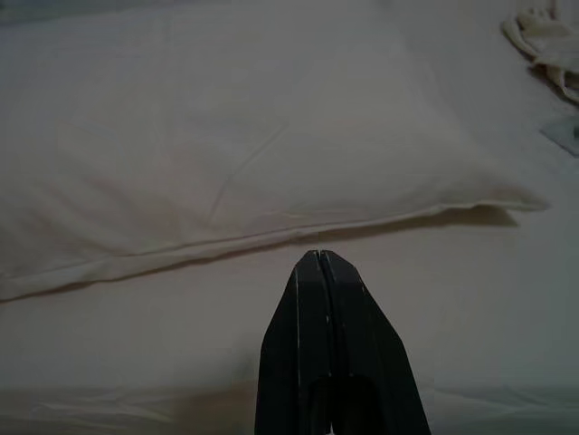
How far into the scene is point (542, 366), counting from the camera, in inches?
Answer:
approximately 12.2 inches
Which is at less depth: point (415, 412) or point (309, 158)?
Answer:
point (415, 412)
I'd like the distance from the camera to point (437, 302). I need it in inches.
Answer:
approximately 13.3 inches
